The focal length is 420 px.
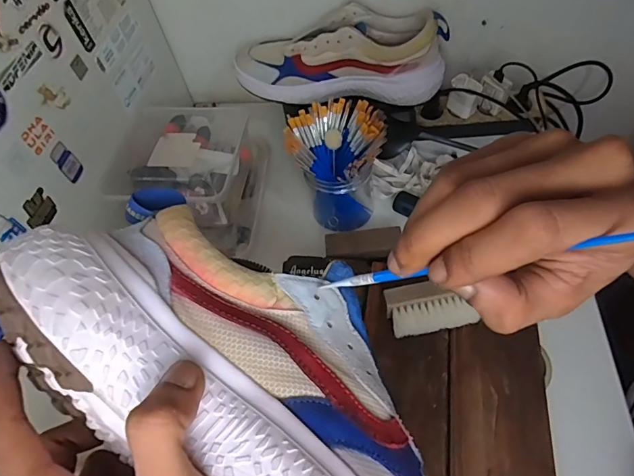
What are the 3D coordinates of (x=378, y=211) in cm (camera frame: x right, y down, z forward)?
(8.7, -3.8, 58.7)

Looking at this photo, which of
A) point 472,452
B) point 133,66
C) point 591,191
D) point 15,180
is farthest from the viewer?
point 133,66

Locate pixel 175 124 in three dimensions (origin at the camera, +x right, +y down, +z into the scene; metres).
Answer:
(-0.192, -0.155, 0.579)

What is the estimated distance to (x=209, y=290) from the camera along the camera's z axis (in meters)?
0.223

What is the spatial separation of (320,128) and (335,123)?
0.066 feet

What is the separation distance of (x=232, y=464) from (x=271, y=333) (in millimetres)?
59

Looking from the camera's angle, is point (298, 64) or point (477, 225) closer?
point (477, 225)

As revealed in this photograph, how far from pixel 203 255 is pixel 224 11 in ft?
1.936

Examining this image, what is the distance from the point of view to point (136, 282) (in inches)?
7.98

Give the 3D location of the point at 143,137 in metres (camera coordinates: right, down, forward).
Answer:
(-0.240, -0.140, 0.593)

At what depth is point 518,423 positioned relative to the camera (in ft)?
1.264

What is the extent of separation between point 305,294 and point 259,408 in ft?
0.222

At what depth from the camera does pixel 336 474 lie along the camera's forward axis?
0.572ft

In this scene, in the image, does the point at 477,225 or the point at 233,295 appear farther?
the point at 233,295

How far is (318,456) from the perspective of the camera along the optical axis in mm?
178

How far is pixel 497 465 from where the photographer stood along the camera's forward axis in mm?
371

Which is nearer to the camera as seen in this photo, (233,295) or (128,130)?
(233,295)

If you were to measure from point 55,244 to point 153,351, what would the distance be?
66 millimetres

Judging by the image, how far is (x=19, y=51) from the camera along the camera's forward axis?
41.2 cm

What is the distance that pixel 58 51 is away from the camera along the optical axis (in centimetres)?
45.8

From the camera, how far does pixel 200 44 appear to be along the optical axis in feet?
2.358

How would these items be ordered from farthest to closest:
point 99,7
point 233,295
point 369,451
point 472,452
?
point 99,7 → point 472,452 → point 233,295 → point 369,451

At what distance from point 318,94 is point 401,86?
11.8 centimetres
